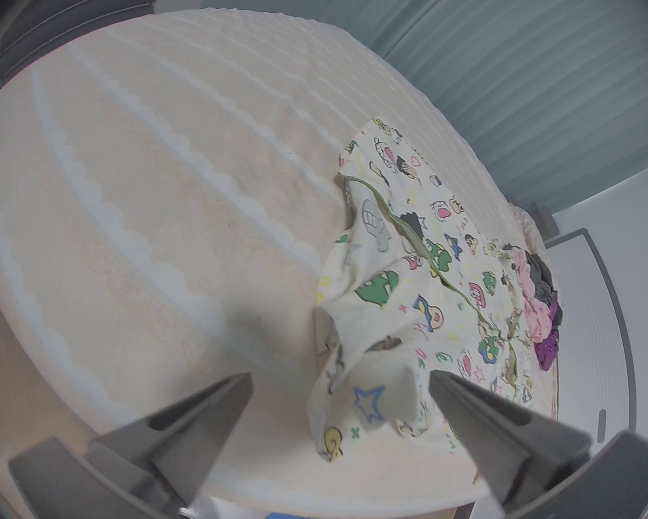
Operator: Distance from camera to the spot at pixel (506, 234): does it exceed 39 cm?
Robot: yes
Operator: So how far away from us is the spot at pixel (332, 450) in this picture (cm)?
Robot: The spot at pixel (332, 450) sits about 9.2 cm away.
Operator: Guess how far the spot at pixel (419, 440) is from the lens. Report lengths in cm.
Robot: About 12.8 cm.
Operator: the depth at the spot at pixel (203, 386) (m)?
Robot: Somewhere near 0.089 m.
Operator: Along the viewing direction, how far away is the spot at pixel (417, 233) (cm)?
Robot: Somewhere near 22.1 cm.
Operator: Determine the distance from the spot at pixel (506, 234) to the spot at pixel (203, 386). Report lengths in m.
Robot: approx 0.924 m
